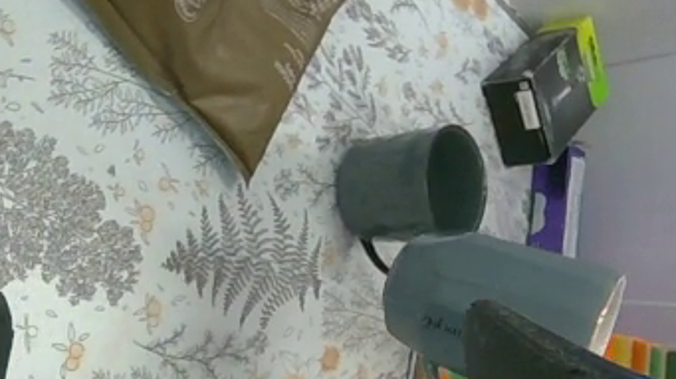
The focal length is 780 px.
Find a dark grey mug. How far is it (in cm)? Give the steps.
Position in the image: (405, 185)
Edge pixels: (344, 221), (481, 154)
Size in the image = sqrt((481 - 344)**2 + (221 - 154)**2) = 153 px
True size ~ 12.0 cm
Distance = focal length * true size / size in the image = 780 * 12.0 / 153 = 61.2 cm
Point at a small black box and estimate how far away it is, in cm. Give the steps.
Position in the image: (538, 92)
Edge pixels: (525, 44), (558, 156)
Size in the image = sqrt((558 - 525)**2 + (156 - 44)**2) = 117 px
True size ~ 12.7 cm
Distance = focal length * true size / size in the image = 780 * 12.7 / 117 = 84.7 cm
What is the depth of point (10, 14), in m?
0.429
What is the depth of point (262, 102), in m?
0.525
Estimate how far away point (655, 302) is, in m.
0.822
